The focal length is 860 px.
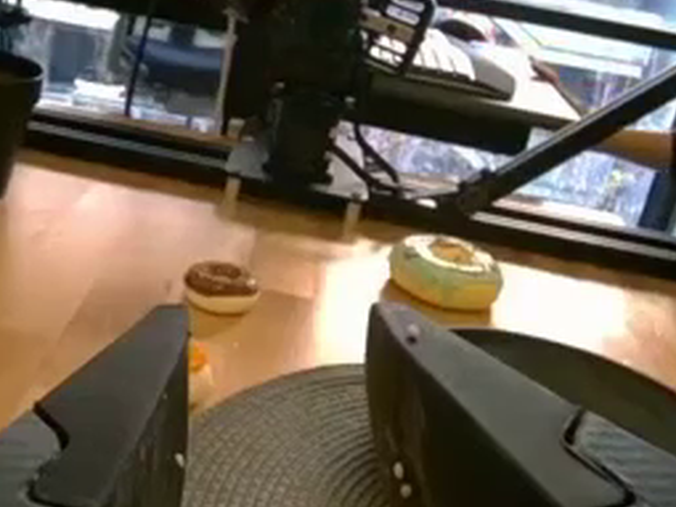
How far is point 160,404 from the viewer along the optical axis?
0.075 m

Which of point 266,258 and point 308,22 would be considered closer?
point 308,22

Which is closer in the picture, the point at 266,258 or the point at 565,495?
the point at 565,495

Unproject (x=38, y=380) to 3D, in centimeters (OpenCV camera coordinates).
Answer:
(-15.3, 6.5, 42.6)

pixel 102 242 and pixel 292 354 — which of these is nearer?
pixel 292 354

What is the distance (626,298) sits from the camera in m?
0.754

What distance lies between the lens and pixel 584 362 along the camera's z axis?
0.539 m

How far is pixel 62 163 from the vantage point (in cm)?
75.7

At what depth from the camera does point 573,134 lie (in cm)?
77.2

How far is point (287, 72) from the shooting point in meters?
0.731

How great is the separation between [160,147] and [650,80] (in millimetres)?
438

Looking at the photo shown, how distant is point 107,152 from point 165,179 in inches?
2.42

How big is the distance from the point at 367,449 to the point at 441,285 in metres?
0.218

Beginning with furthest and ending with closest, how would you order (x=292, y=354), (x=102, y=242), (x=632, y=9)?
(x=632, y=9) → (x=102, y=242) → (x=292, y=354)

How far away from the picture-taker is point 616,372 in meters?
0.535

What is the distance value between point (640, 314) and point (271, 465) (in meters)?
0.419

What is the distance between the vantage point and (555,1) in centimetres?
339.3

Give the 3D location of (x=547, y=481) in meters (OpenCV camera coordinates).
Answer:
(0.015, 0.017, 0.068)

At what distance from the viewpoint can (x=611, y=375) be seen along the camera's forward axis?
53.4 centimetres

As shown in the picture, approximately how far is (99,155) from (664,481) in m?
0.758

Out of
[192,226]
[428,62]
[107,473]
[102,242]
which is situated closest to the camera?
[107,473]

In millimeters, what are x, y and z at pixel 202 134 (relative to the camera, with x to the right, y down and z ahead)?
(-141, -124, 875)

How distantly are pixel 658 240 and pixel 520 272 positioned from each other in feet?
0.590
